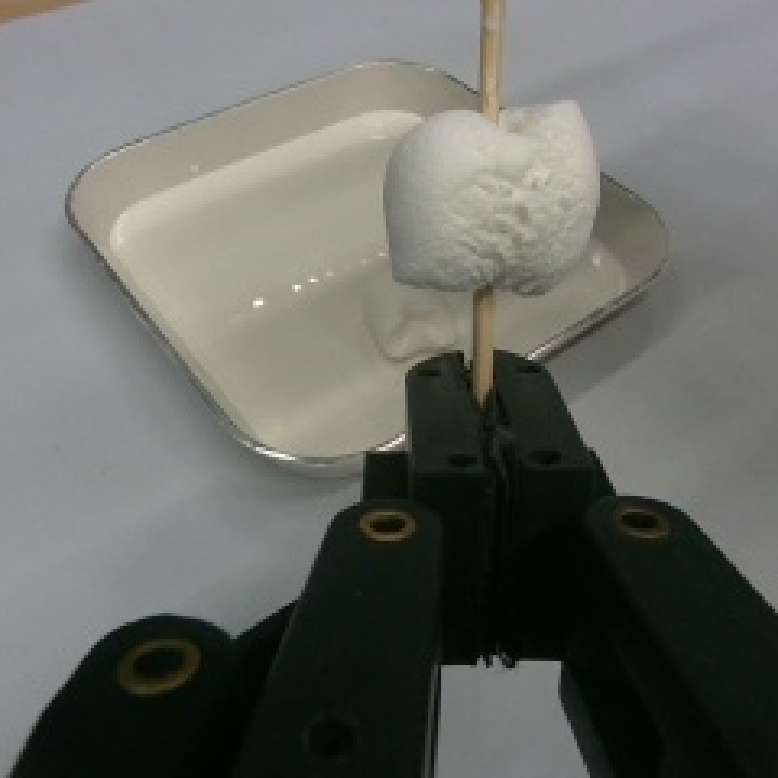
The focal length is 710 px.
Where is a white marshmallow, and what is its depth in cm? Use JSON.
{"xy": [494, 199], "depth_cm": 9.9}
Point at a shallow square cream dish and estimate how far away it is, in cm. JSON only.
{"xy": [205, 173], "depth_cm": 25.6}
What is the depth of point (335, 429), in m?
0.191
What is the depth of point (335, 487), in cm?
18.2
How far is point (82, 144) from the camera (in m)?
0.272
